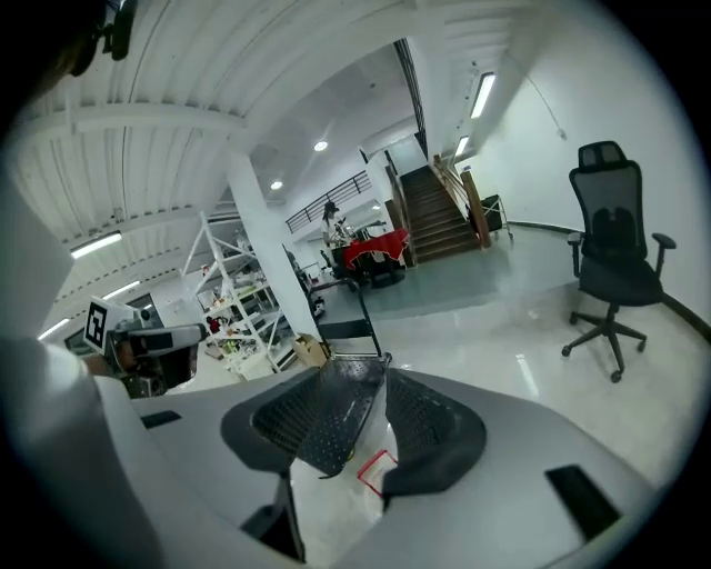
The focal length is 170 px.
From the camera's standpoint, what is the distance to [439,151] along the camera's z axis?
10.931 ft

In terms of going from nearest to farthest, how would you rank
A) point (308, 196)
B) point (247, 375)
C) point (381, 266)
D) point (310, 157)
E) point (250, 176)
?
point (247, 375) < point (250, 176) < point (381, 266) < point (310, 157) < point (308, 196)

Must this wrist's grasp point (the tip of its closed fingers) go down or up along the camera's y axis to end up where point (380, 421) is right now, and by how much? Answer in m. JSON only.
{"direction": "down", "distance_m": 0.777}

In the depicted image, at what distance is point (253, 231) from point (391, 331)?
1837 mm

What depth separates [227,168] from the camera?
1543mm

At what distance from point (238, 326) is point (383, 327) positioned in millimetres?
1610

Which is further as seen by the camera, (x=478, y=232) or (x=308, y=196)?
(x=308, y=196)

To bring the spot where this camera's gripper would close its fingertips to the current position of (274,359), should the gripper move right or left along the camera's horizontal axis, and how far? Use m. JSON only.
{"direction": "left", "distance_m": 0.877}

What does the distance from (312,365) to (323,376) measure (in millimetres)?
436

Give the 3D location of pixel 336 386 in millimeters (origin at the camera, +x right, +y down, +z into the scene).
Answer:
(-95, 704, 1119)

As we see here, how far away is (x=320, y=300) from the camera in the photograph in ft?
9.764

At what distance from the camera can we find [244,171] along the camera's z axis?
1.593 meters

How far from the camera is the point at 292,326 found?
1963mm

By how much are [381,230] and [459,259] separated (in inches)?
65.63

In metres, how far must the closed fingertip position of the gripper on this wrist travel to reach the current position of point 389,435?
1.064

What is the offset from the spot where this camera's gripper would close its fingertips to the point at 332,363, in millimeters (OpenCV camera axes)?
(-136, 600, 1284)

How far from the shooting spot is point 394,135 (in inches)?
241.44

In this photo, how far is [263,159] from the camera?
4875 millimetres

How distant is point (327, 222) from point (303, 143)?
5.065 meters

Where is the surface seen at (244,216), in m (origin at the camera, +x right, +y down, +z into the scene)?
(-1.199, -0.841, 1.669)

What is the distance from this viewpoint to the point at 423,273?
2414 millimetres

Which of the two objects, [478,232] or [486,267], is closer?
[486,267]

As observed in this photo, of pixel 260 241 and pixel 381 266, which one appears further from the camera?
pixel 381 266

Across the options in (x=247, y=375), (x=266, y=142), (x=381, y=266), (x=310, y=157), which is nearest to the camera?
(x=247, y=375)

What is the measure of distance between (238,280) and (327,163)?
25.630ft

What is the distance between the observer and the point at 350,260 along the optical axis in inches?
94.60

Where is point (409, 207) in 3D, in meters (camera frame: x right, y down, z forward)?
(1.719, -2.339, 4.374)
